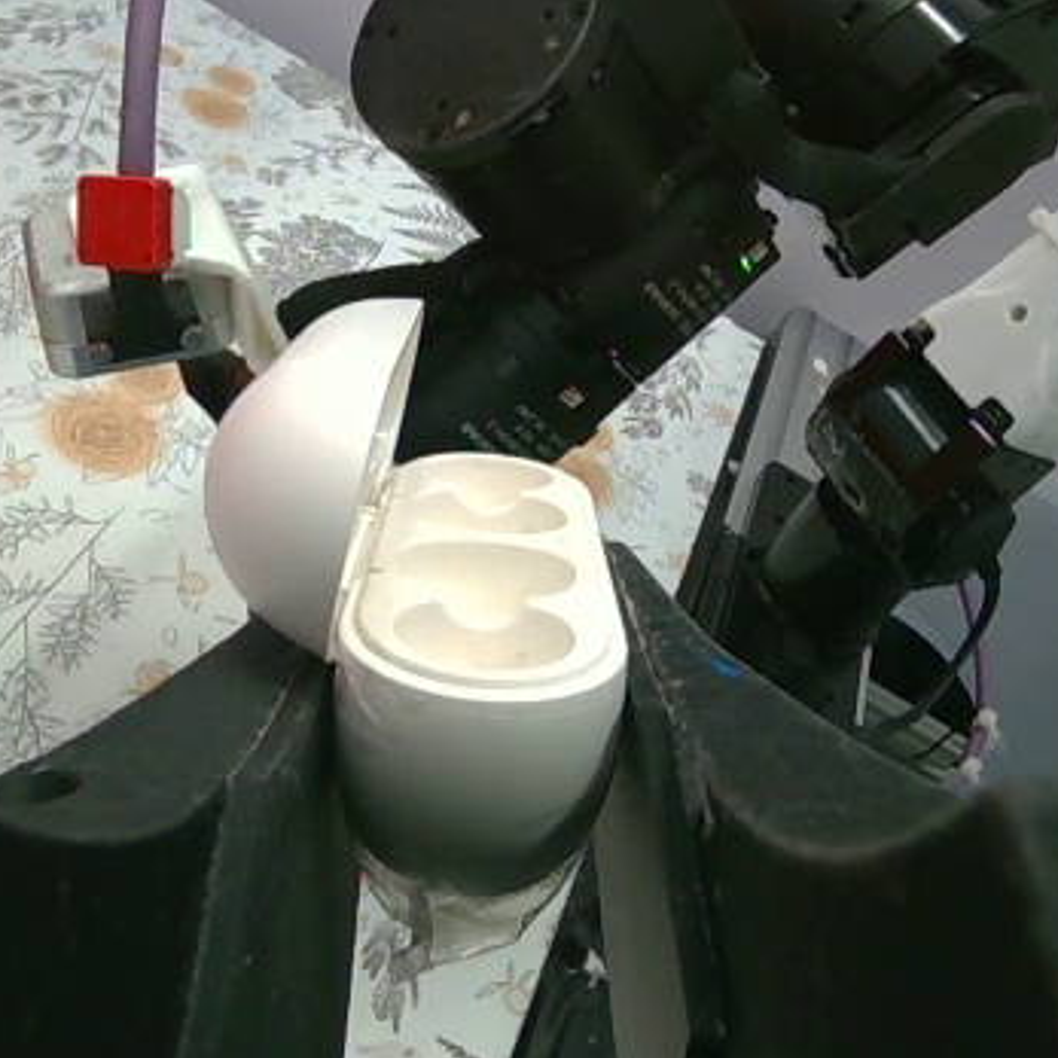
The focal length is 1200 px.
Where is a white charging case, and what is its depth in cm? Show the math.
Location: (443, 574)
Endpoints: (305, 333), (570, 855)
Size in the image = sqrt((570 - 305)^2 + (855 - 333)^2) = 585 px
Actual size: about 5.3 cm
Distance = focal length * actual size / size in the image = 1200 * 5.3 / 585 = 10.9 cm
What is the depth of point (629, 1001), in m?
0.095
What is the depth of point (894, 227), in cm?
27.9
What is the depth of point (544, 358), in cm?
29.0
